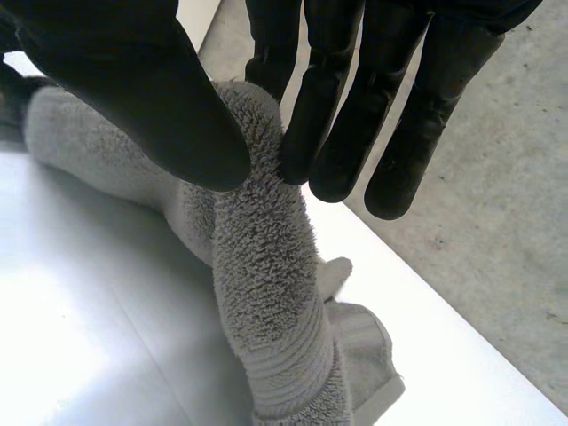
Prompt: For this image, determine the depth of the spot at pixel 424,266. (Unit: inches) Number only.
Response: 26.5

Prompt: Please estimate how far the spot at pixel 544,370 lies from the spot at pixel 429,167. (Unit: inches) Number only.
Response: 15.3

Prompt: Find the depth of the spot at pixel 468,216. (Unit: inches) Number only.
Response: 24.5

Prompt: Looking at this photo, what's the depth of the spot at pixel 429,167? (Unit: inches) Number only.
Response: 25.6

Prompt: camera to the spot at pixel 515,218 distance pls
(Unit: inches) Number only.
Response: 22.8

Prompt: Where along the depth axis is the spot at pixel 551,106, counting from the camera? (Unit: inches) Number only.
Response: 21.3

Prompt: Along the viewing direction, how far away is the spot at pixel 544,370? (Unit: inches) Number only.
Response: 22.7

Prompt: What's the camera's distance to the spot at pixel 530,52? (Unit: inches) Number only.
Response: 21.6

